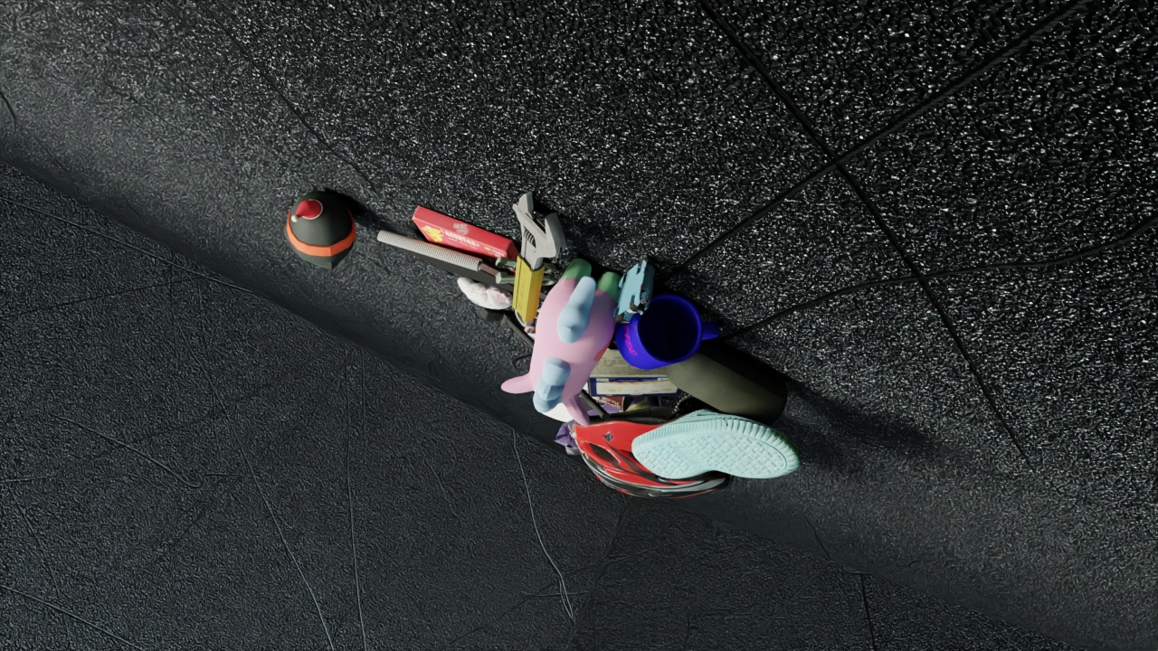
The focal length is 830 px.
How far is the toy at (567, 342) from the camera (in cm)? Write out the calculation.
Opposite edges: (608, 271), (548, 416)
True size ≈ 18.8 cm
Size in the image = √((608 − 548)² + (416 − 271)²) = 157 px
Distance from the camera = focal length × true size / size in the image = 830 × 18.8 / 157 = 99.4 cm
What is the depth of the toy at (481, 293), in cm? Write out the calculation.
Opposite edges: (458, 286), (511, 303)
True size ≈ 8.5 cm
Size in the image = √((511 − 458)² + (303 − 286)²) = 56 px
Distance from the camera = focal length × true size / size in the image = 830 × 8.5 / 56 = 126.0 cm
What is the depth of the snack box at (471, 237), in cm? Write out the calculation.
Opposite edges: (412, 218), (516, 256)
True size ≈ 14.2 cm
Size in the image = √((516 − 412)² + (256 − 218)²) = 111 px
Distance from the camera = focal length × true size / size in the image = 830 × 14.2 / 111 = 106.2 cm
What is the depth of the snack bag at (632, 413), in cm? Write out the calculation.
Opposite edges: (554, 438), (660, 399)
True size ≈ 20.1 cm
Size in the image = √((660 − 554)² + (438 − 399)²) = 113 px
Distance from the camera = focal length × true size / size in the image = 830 × 20.1 / 113 = 147.6 cm
